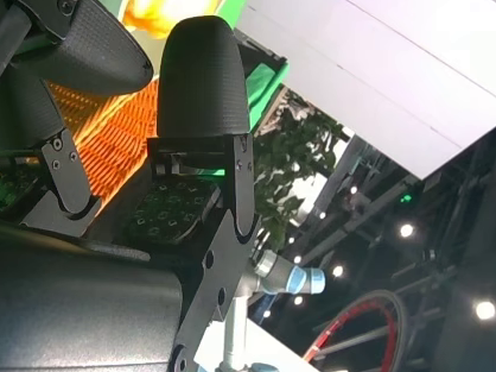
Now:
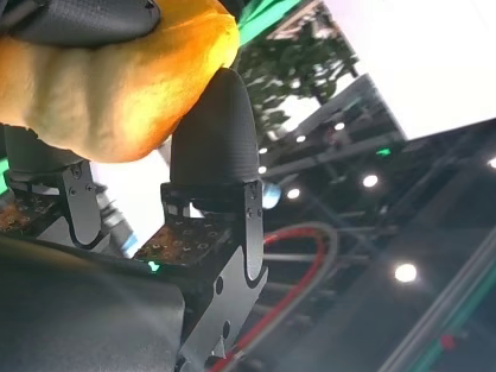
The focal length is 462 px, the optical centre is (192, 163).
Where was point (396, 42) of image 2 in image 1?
[370, 98]
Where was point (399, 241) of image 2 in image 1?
[464, 279]
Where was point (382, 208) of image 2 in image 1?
[430, 253]
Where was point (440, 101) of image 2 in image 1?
[434, 134]
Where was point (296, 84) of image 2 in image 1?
[296, 168]
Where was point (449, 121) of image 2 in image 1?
[451, 148]
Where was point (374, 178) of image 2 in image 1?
[409, 227]
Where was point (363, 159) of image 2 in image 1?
[390, 213]
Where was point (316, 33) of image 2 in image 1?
[295, 117]
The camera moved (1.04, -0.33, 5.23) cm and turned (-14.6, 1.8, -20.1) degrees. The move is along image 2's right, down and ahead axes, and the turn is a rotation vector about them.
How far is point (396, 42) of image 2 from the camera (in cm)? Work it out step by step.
Same point in image 1: (370, 98)
Lens distortion: small
With the camera's turn undone = (370, 98) rotated by (14.6, -1.8, 20.1) degrees = (395, 43)
Disparity in x = 395 - 396 = -1 px, too small to triangulate
Depth by eye ≈ 233.1 cm
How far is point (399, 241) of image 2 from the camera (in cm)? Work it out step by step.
Same point in image 1: (464, 279)
Lens distortion: small
With the camera's turn undone = (464, 279) rotated by (14.6, -1.8, 20.1) degrees = (399, 238)
Disparity in y = 238 - 241 = -3 px, too small to triangulate
Depth by eye ≈ 413.4 cm
